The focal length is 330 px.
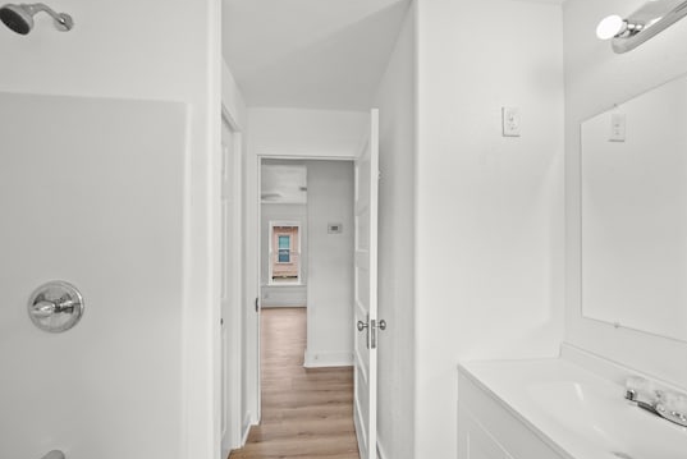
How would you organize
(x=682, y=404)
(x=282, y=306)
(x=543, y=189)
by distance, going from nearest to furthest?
(x=682, y=404), (x=543, y=189), (x=282, y=306)

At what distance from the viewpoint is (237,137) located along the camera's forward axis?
7.39ft

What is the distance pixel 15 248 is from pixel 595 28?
221 cm

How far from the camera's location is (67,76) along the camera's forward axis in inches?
46.0

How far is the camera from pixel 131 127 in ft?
3.82

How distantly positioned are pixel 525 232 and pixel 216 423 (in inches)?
58.0

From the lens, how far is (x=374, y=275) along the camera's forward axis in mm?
1660

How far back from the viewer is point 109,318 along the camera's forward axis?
1132 millimetres

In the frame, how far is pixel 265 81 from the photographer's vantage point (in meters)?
2.17

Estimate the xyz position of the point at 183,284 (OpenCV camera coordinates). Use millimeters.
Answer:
(-573, 199, 1177)

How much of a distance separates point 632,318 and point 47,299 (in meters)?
1.97

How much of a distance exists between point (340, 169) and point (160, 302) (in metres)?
2.89

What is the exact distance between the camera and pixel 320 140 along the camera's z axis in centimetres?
264

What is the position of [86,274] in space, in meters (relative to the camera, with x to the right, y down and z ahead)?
(-0.88, 0.16, 1.13)

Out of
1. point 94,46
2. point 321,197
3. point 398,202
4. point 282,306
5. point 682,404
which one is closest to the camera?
point 682,404

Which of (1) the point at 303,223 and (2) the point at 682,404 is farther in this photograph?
(1) the point at 303,223

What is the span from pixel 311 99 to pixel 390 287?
1.48m

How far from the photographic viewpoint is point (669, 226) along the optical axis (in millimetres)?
1042

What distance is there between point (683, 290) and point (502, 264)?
0.52m

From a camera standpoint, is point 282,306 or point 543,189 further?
point 282,306

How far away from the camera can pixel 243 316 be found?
2.34 metres

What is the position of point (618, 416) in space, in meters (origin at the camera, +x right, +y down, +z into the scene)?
(0.82, 0.56, 1.00)

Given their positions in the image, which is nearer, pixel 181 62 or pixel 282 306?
pixel 181 62
